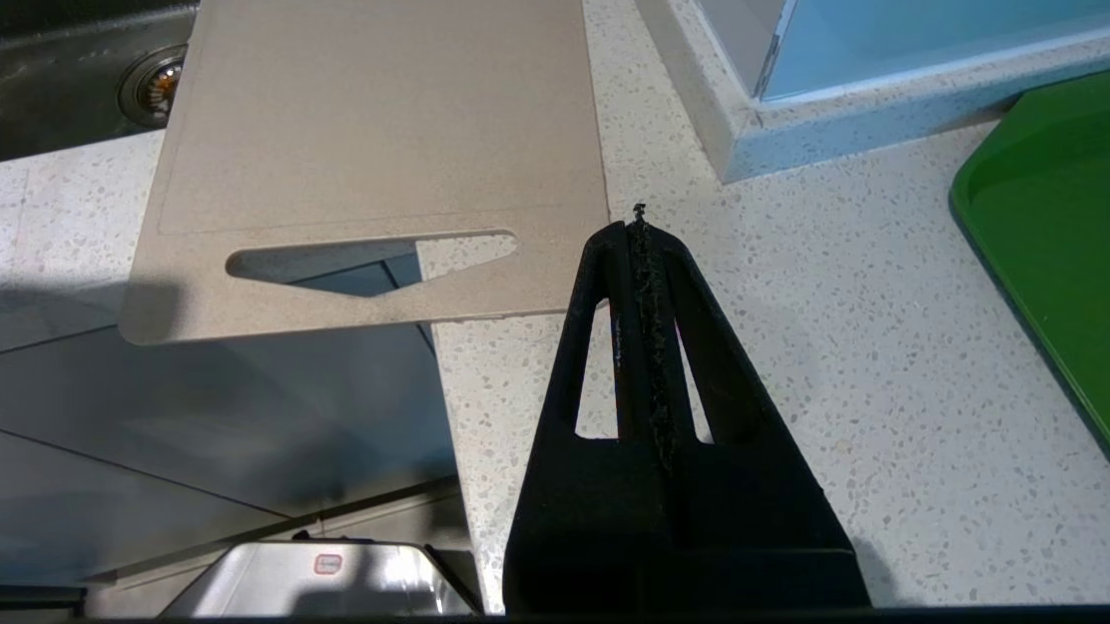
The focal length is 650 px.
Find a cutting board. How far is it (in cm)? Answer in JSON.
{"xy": [385, 113], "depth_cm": 37.1}
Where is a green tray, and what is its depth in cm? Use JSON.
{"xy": [1082, 183], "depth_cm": 35.1}
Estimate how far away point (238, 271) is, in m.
0.339
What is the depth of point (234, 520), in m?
0.854
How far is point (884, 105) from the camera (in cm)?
32.4
